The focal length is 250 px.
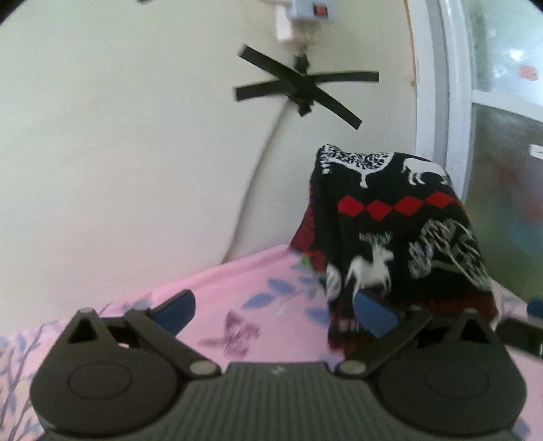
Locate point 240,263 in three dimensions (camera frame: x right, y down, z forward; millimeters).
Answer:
(-48, 42, 342)

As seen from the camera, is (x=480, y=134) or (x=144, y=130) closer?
(x=144, y=130)

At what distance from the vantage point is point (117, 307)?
281 mm

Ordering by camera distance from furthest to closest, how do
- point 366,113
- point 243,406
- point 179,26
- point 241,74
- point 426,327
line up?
point 366,113, point 241,74, point 179,26, point 426,327, point 243,406

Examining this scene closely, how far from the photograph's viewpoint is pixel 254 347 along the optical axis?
229 millimetres

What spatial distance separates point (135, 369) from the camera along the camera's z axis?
5.3cm

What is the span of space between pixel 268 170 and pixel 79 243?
11.51 inches

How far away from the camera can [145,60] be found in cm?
20.7

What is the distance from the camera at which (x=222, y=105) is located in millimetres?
280

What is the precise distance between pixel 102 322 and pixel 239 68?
0.993 feet

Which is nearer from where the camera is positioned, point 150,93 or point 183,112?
point 150,93

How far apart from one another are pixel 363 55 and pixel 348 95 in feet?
0.264

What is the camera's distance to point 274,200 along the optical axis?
1.264 feet

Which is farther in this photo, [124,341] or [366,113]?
[366,113]

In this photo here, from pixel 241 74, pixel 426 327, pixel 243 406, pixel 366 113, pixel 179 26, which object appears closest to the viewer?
pixel 243 406

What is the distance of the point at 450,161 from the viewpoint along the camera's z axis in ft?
1.179

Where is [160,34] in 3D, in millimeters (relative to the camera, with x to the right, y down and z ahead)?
(-131, -225, 196)

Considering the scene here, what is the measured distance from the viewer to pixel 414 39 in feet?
0.932

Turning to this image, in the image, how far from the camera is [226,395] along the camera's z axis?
4.8 centimetres

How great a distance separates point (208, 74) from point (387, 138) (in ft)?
1.126

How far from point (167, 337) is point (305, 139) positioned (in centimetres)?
34.3

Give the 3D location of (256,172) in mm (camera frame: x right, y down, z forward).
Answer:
(-28, -85, 350)

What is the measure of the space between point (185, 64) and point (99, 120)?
0.118 m
